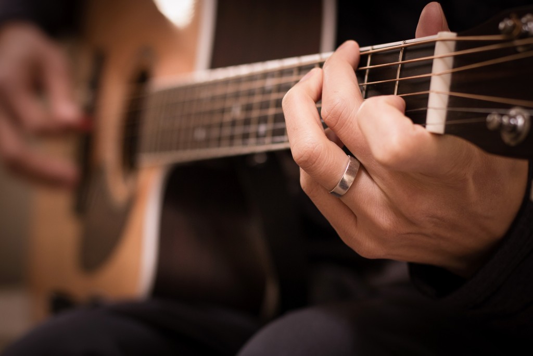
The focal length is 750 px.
Please estimate the real-world length of the silver ring located at [346, 178], taking its longest visible dimension.

It's 21 millimeters long.

What would the sound hole located at [134, 120] measure tip to tip?

It's 101 millimeters long.

Please work out how wide the guitar neck located at [258, 102] is.

Maybe 63 millimeters.

Hey, which is nearer the camera, the guitar neck located at [258, 102] or the silver ring located at [346, 178]?

The silver ring sits closer.

